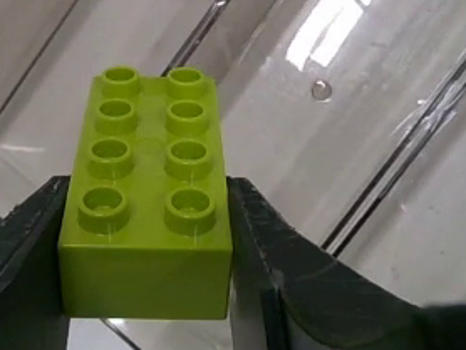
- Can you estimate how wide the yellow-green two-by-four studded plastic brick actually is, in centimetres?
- The span of the yellow-green two-by-four studded plastic brick from edge to edge is 3.1 centimeters.
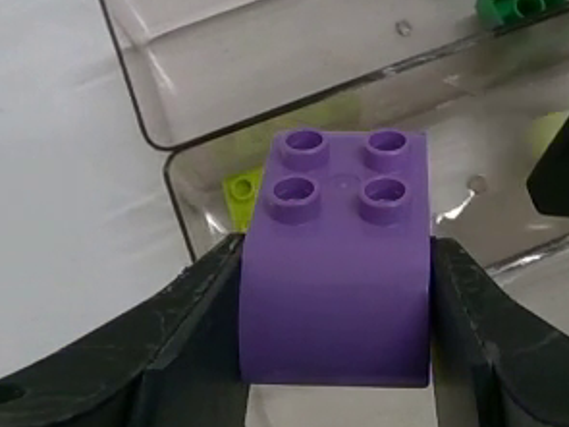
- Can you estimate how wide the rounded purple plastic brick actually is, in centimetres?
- The span of the rounded purple plastic brick from edge to edge is 3.1 centimeters.
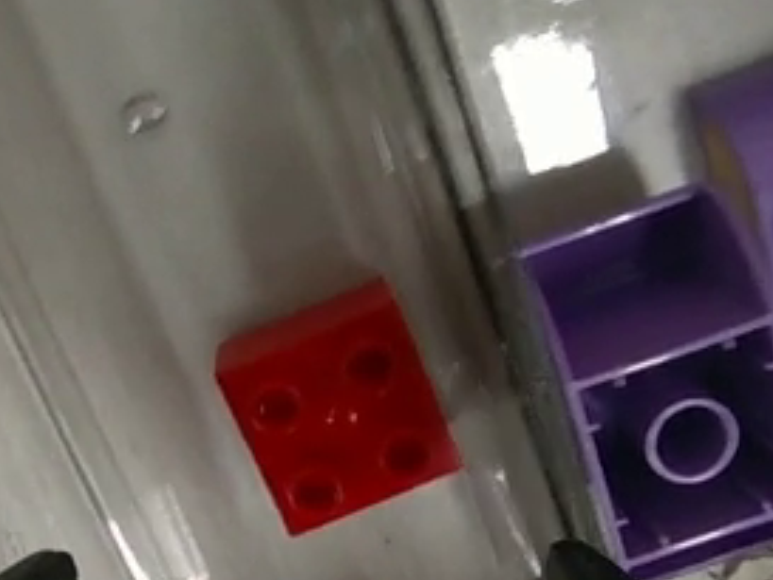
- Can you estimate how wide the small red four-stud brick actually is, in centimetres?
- The span of the small red four-stud brick from edge to edge is 3.2 centimeters.
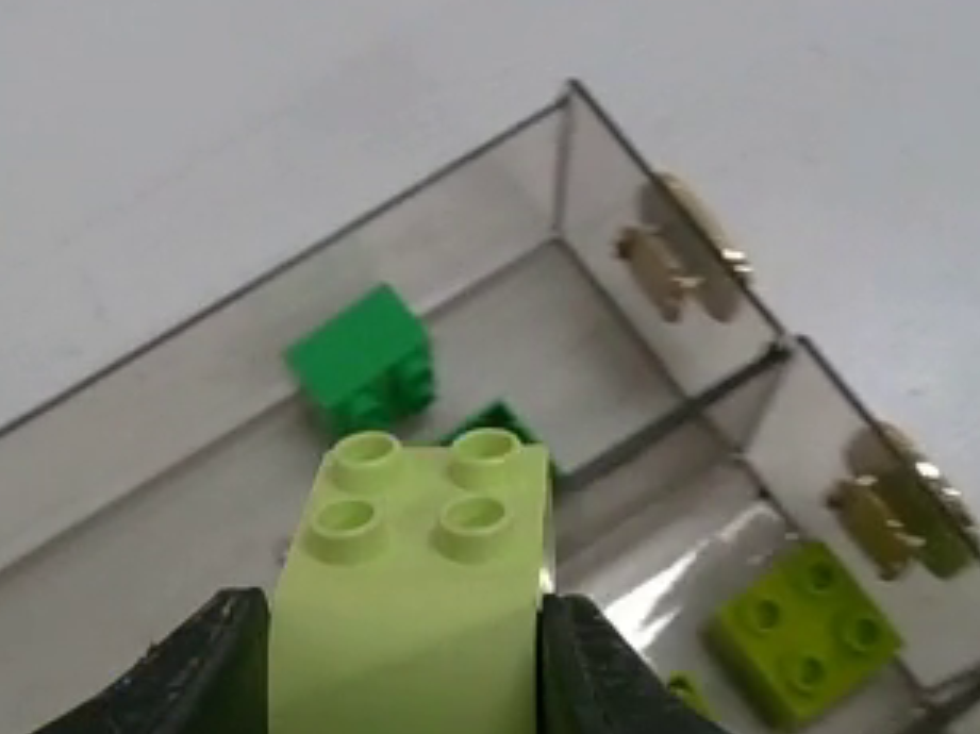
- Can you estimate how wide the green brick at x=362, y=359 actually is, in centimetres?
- The span of the green brick at x=362, y=359 from edge to edge is 3.2 centimeters.
